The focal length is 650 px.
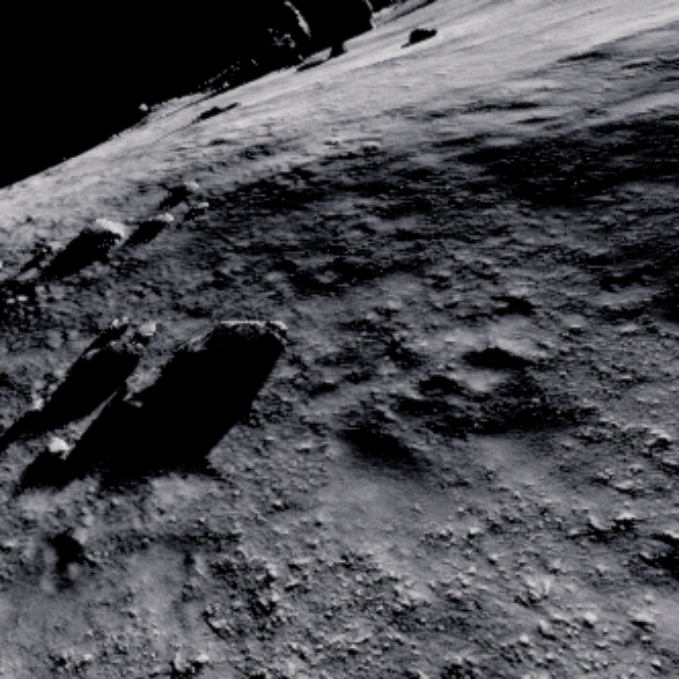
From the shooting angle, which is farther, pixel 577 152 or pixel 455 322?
pixel 577 152

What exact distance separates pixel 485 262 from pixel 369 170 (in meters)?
5.63

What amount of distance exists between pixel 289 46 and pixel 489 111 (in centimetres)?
2912

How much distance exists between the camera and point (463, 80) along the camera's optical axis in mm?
19246

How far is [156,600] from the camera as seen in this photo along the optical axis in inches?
291

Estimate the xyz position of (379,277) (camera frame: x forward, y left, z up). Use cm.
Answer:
(1135, -63, 112)

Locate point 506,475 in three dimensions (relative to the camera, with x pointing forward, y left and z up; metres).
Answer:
(7.36, -1.65, -1.33)

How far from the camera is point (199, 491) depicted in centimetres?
853

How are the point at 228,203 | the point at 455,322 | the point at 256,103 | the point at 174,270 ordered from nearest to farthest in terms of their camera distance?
1. the point at 455,322
2. the point at 174,270
3. the point at 228,203
4. the point at 256,103

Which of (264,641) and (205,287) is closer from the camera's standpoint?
(264,641)

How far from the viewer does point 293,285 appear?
12083 mm

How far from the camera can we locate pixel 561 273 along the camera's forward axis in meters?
9.84

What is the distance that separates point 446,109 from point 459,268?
8.27 metres

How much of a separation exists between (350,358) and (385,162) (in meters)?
7.31

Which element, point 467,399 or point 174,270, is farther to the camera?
point 174,270

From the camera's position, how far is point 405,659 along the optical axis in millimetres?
6130

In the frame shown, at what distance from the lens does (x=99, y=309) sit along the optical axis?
45.0ft

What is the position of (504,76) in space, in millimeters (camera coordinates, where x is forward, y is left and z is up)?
(18221, -4545, 7411)

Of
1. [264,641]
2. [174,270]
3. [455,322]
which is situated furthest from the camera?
[174,270]

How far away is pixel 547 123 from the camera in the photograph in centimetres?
1416

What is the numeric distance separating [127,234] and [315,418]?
34.4 feet

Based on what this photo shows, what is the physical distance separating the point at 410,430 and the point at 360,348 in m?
1.91

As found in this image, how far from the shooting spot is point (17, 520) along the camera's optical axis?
9.00m
